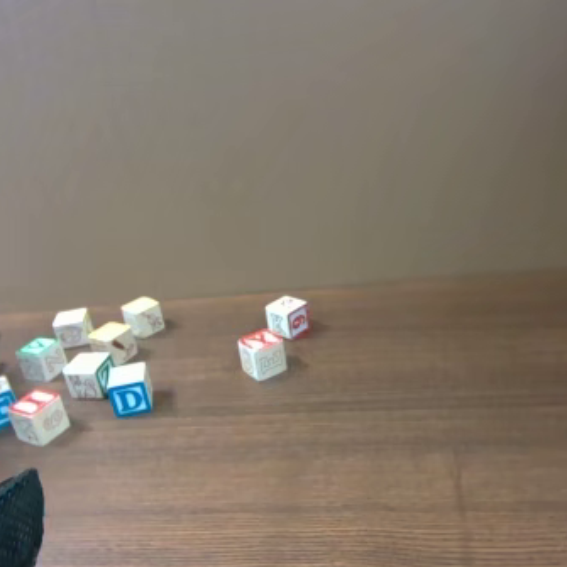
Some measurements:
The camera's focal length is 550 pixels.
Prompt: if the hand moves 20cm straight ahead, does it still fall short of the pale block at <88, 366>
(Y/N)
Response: Y

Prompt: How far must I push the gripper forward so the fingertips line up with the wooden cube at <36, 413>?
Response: 26.8cm

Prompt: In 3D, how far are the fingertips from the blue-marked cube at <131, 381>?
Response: 37.1cm

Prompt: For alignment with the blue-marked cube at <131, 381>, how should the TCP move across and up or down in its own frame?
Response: Left: 14.3cm and down: 16.7cm

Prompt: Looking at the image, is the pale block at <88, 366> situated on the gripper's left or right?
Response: Left

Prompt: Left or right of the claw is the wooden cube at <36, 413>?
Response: Left

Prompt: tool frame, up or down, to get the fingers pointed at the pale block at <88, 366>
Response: Down

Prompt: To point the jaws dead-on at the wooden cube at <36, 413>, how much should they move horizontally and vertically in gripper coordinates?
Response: Left: 20.7cm and down: 17.7cm

